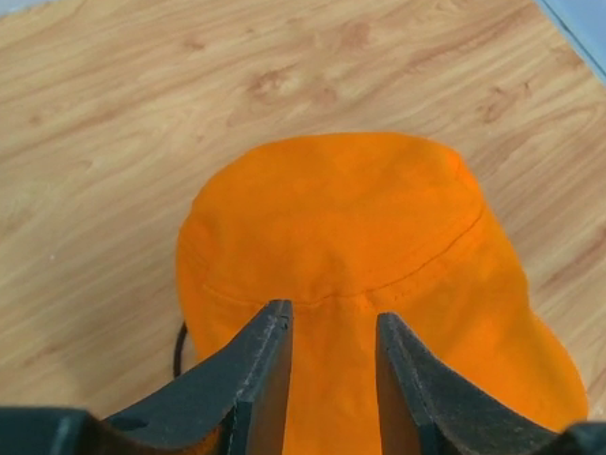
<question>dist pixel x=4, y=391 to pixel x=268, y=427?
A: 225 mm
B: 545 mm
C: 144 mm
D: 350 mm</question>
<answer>D</answer>
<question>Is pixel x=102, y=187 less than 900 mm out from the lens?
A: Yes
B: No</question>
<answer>A</answer>
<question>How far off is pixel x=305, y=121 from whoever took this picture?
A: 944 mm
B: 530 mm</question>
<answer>B</answer>
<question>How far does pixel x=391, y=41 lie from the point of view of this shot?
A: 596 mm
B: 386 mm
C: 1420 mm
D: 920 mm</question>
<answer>A</answer>
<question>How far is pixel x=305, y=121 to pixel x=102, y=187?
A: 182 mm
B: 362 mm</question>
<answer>A</answer>
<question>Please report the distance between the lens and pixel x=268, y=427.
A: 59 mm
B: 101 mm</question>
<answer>B</answer>
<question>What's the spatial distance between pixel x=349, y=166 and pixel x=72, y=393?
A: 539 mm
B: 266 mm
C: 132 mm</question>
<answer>B</answer>
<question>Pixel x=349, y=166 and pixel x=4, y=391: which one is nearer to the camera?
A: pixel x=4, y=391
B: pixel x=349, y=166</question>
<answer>B</answer>
